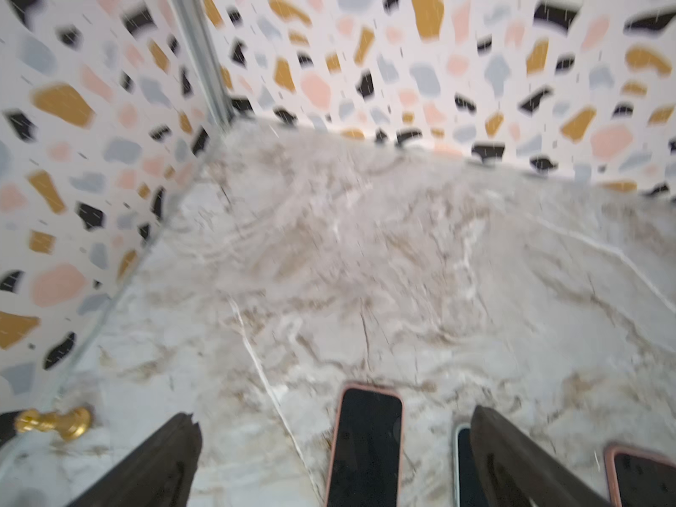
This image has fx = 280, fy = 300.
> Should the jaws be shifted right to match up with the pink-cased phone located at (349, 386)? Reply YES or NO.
YES.
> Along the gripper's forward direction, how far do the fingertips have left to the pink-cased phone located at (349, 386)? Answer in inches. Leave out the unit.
6.8
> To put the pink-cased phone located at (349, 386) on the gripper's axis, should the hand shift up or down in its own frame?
down
